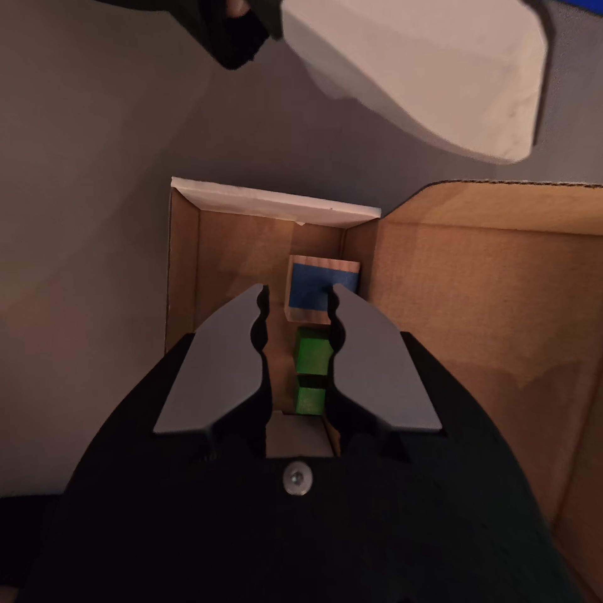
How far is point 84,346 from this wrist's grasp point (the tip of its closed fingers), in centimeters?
15.3

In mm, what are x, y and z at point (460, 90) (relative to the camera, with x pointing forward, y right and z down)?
(44, 28, -37)

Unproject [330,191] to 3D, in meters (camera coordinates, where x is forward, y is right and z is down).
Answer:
(0.178, 0.021, -0.077)

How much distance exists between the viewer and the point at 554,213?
9.5 centimetres

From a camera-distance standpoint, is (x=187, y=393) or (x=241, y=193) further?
(x=241, y=193)

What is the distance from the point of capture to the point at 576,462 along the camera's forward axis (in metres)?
0.115

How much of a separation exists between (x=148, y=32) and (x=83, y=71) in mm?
44

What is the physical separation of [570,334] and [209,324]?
0.159 metres

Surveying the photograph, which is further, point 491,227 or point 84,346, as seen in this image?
point 84,346

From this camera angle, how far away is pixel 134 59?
0.490 feet

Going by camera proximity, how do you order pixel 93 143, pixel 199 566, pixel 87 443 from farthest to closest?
1. pixel 87 443
2. pixel 93 143
3. pixel 199 566

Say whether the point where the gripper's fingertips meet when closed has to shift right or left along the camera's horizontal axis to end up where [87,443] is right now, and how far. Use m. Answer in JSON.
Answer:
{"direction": "left", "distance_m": 0.153}

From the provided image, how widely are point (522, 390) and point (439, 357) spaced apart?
0.128 feet

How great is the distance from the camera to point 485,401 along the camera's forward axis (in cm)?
12.8

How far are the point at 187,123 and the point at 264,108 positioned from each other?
0.162 ft

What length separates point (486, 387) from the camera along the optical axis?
127 mm

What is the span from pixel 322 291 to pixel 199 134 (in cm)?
12.7

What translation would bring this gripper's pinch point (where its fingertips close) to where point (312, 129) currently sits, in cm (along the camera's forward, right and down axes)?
(2.4, 0.9, -10.8)

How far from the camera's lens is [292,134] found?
0.551ft

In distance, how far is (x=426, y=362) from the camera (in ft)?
0.268

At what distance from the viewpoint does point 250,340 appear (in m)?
0.090

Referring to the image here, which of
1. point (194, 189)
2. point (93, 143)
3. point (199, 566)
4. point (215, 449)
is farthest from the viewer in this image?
point (93, 143)

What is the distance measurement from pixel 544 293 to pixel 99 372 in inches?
10.42

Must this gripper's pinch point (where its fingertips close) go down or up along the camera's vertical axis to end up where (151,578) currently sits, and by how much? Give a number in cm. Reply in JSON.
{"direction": "down", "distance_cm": 4.9}

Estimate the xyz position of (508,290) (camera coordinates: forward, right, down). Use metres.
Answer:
(0.120, 0.098, -0.005)

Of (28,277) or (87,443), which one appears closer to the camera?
(28,277)

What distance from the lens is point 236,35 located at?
6.2 centimetres
